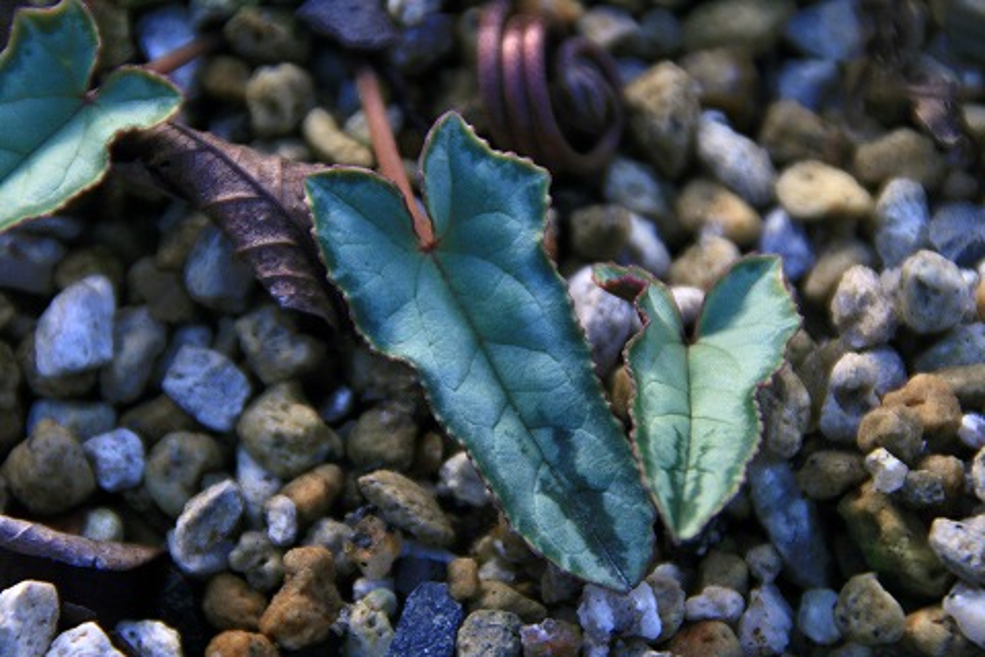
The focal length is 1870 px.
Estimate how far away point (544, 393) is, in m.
0.154
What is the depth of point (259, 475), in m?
0.163
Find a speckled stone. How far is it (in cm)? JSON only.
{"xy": [286, 432], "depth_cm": 16.2}
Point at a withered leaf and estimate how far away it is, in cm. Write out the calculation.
Location: (245, 208)
Opposite edges: (159, 126), (337, 325)
Span in pixels = √((337 - 159)² + (325 - 126)²) = 267 px
Physical span ≈ 2.4 cm
Depth = focal length · physical span / span in pixels = 1870 · 2.4 / 267 = 16.8 cm
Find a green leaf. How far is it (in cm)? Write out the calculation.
Location: (493, 345)
Opposite edges: (370, 173), (628, 584)
Span in pixels = √((628 - 370)² + (584 - 173)²) = 485 px
Physical span ≈ 4.0 cm
Depth = focal length · physical span / span in pixels = 1870 · 4.0 / 485 = 15.4 cm
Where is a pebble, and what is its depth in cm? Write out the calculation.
Location: (789, 522)
Opposite edges: (760, 458), (819, 586)
Span in pixels = √((819 - 760)² + (586 - 458)²) = 141 px
Physical span ≈ 1.2 cm
Depth = focal length · physical span / span in pixels = 1870 · 1.2 / 141 = 15.9 cm
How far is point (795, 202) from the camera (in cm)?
17.3
